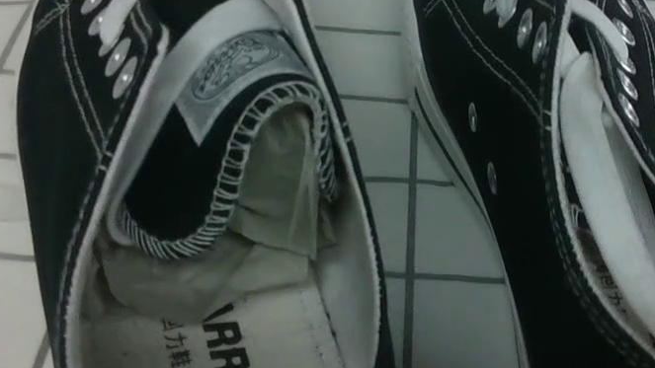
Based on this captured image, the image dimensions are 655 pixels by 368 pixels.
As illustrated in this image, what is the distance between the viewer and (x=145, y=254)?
20.8 cm

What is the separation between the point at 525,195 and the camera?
8.23 inches

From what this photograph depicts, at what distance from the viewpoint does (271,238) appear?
0.210 metres

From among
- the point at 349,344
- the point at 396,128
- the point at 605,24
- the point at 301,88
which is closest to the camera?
the point at 301,88

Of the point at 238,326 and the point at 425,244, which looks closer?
the point at 238,326

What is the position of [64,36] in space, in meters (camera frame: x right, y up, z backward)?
(-0.073, 0.041, -0.262)

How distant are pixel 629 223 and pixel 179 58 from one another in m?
0.110

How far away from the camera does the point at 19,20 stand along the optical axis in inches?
13.59

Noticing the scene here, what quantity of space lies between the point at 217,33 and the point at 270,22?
0.041 ft

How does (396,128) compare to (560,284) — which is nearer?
(560,284)

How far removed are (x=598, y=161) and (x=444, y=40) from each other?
8.0cm

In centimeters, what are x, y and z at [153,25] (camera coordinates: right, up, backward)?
(-4.0, 3.7, -21.6)

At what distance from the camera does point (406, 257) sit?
26.7 centimetres

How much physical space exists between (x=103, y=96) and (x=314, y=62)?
0.051 m

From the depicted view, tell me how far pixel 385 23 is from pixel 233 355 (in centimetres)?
17.4

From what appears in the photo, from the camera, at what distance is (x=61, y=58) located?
0.824ft

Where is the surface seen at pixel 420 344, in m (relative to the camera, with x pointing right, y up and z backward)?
(0.026, -0.045, -0.245)

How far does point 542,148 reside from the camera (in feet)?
0.660

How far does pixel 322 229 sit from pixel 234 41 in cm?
4.7

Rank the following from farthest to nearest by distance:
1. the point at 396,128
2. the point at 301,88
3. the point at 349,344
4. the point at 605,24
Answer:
the point at 396,128, the point at 605,24, the point at 349,344, the point at 301,88

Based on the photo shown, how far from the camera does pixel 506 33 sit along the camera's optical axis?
0.232 meters

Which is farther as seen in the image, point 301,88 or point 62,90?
point 62,90

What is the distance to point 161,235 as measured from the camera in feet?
0.673
